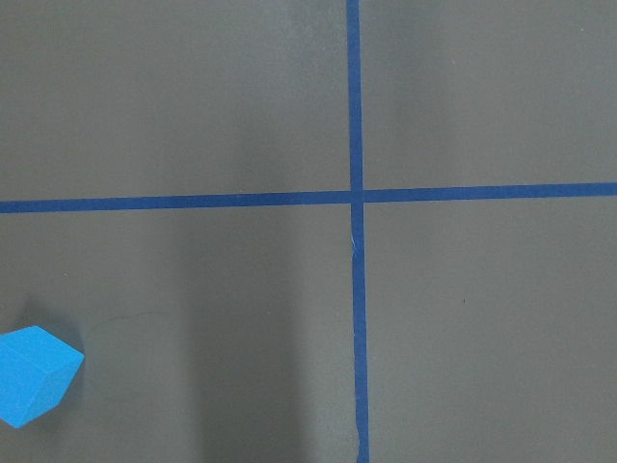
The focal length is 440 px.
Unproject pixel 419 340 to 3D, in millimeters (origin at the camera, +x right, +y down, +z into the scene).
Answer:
(89, 88, 355)

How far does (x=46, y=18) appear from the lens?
37.6 centimetres

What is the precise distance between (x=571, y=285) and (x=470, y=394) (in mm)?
116

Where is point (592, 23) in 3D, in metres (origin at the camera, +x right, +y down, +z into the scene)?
(0.223, -0.162, 0.348)

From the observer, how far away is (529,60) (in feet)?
1.151

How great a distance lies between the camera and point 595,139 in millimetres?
347

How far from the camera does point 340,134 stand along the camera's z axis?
36.0cm

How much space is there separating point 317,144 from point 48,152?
0.227 m

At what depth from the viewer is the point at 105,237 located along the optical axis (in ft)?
1.218

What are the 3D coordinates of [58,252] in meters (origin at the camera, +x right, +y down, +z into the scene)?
(-0.211, 0.019, 0.374)

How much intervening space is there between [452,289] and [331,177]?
0.132 m

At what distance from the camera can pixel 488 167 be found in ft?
1.156

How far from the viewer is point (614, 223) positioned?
0.346m

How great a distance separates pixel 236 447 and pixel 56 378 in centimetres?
15.0

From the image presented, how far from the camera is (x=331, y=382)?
1.178 feet

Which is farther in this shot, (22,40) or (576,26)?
(22,40)

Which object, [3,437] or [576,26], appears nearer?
[576,26]

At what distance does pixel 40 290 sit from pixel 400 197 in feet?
1.017

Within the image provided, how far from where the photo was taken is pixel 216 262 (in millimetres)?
365

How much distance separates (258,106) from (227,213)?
3.60 inches
